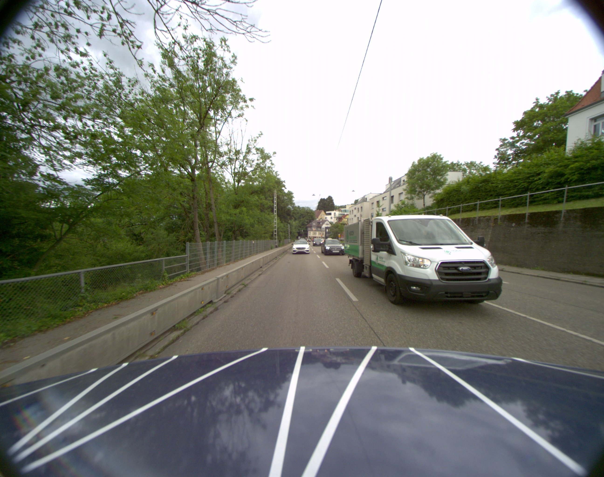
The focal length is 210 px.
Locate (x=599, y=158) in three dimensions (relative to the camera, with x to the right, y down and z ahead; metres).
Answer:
(14.46, -4.00, 10.35)

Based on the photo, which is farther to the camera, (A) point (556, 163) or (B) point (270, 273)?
(A) point (556, 163)

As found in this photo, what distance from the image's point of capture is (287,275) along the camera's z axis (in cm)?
991

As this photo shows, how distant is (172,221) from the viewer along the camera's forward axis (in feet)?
105

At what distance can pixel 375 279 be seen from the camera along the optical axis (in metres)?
6.01

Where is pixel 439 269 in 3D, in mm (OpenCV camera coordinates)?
(3190, 666, 4967)

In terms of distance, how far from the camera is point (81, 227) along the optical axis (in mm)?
4887

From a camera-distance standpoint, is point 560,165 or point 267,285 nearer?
point 267,285

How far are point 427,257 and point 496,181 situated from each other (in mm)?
17417

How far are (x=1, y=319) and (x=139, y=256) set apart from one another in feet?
64.8

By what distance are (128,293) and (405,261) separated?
7842 millimetres

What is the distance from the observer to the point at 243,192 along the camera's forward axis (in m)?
22.6

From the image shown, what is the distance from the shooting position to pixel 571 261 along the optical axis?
368 inches

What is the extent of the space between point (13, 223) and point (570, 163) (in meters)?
22.5

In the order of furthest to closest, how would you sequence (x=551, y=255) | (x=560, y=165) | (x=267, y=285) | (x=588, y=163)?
1. (x=560, y=165)
2. (x=588, y=163)
3. (x=551, y=255)
4. (x=267, y=285)

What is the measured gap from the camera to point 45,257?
557cm

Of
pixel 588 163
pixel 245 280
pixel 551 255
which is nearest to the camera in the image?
pixel 245 280

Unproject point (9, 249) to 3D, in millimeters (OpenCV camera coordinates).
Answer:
(-6248, 177, 4514)

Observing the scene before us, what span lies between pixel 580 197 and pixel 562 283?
640cm

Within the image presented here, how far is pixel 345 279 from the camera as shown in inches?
343

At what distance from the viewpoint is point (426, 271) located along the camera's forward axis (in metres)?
4.93

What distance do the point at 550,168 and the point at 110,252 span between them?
33.5 meters

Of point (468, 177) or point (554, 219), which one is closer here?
point (554, 219)
